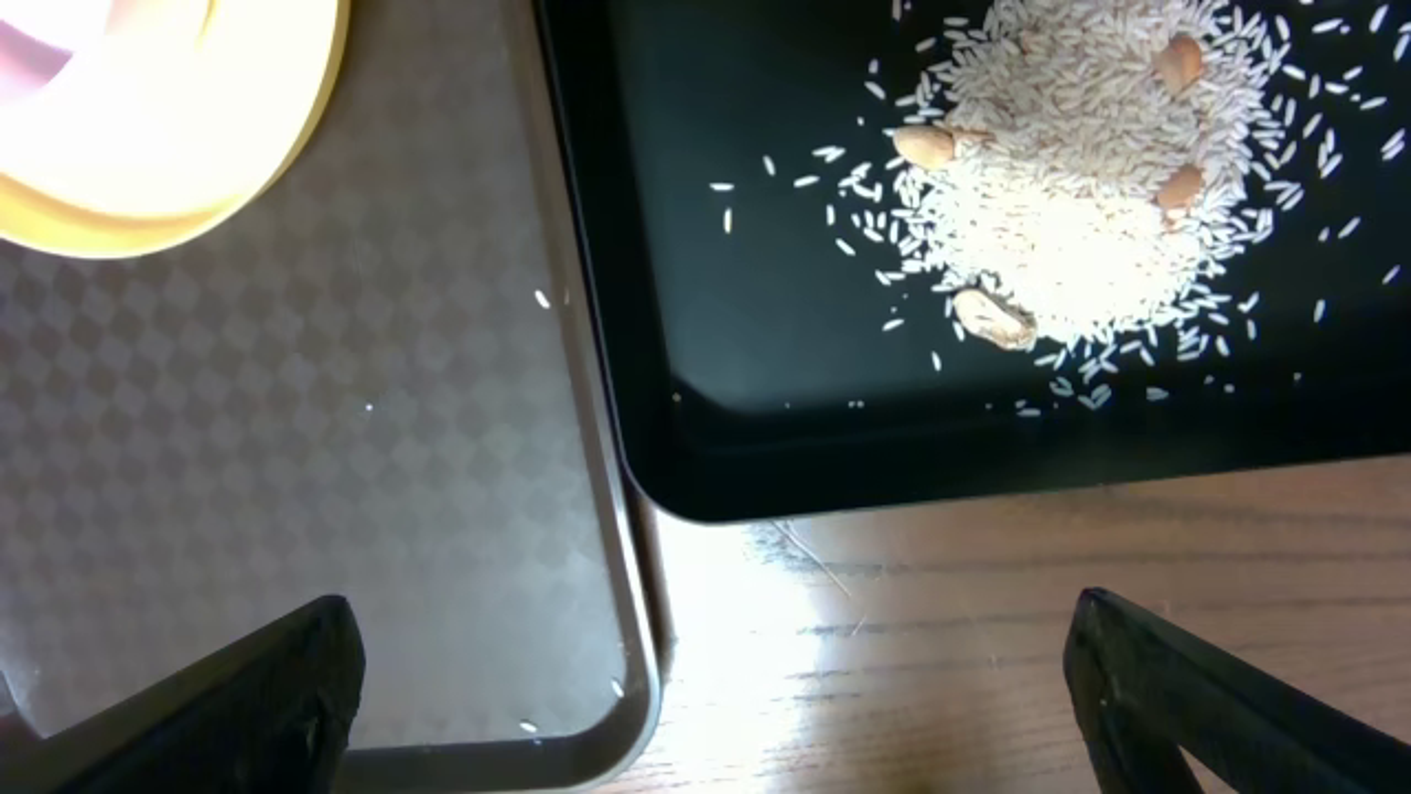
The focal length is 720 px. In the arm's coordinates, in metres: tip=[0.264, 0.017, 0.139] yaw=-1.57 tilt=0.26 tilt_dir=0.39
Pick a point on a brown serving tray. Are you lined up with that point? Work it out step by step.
Brown serving tray: at (331, 486)
Going straight down, the gripper lands at: (747, 415)
Offset right in the image ≈ -0.156 m
Offset up in the image ≈ -0.034 m
Image right, in the arm's axes = (cos(yaw), sin(yaw)) = (cos(-1.57), sin(-1.57)) = (0.001, -1.000)
Image up, in the arm's axes = (-sin(yaw), cos(yaw)) = (1.000, 0.001)
Move = offset right × image right + offset up × image up = -0.156 × (0.001, -1.000) + (-0.034) × (1.000, 0.001) = (-0.034, 0.156) m
Target = tip + move = (0.264, 0.017) + (-0.034, 0.156) = (0.230, 0.173) m
Length of the move = √((-0.034)² + 0.156²) = 0.160 m
Lined up (within 0.02 m)? 0.160 ≥ 0.02, so no
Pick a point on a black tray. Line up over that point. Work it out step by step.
Black tray: at (728, 351)
Going straight down, the gripper lands at: (747, 415)
Offset right in the image ≈ -0.006 m
Offset up in the image ≈ 0.021 m
Image right, in the arm's axes = (cos(yaw), sin(yaw)) = (cos(-1.57), sin(-1.57)) = (0.001, -1.000)
Image up, in the arm's axes = (-sin(yaw), cos(yaw)) = (1.000, 0.001)
Move = offset right × image right + offset up × image up = -0.006 × (0.001, -1.000) + 0.021 × (1.000, 0.001) = (0.021, 0.006) m
Target = tip + move = (0.264, 0.017) + (0.021, 0.006) = (0.285, 0.023) m
Length of the move = √(0.021² + 0.006²) = 0.022 m
Lined up before moving (within 0.02 m)? 0.022 ≥ 0.02, so no
